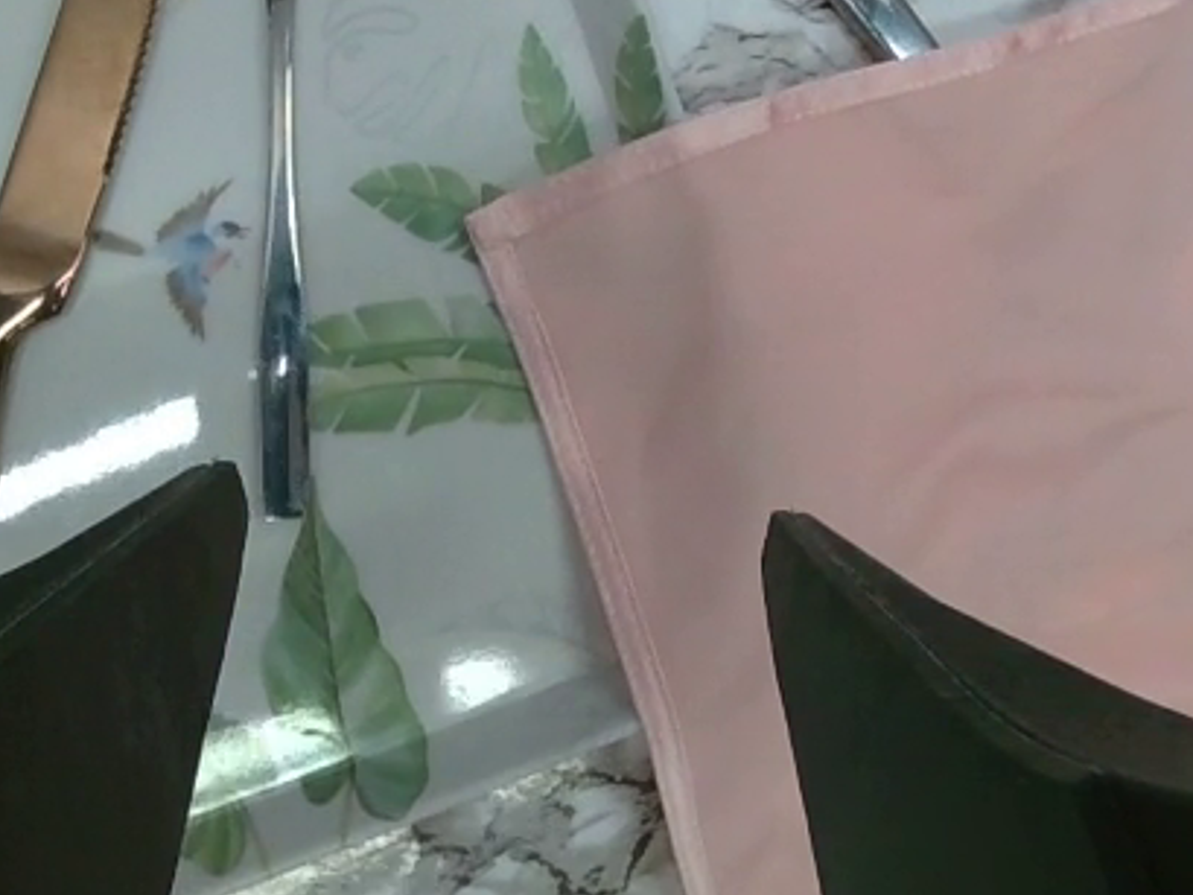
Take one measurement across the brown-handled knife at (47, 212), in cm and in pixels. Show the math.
True size ≈ 1.9 cm
Edges: (1, 196), (89, 227)
Apparent size = √((89 - 1)² + (227 - 196)²) = 93 px
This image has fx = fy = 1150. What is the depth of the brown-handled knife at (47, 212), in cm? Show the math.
Distance = focal length · true size / apparent size = 1150 · 1.9 / 93 = 23.5 cm
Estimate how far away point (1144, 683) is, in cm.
29.0
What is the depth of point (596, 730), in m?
0.26
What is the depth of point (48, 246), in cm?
23.8
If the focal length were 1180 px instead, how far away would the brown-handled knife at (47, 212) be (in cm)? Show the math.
Distance = focal length · true size / apparent size = 1180 · 1.9 / 93 = 24.1 cm
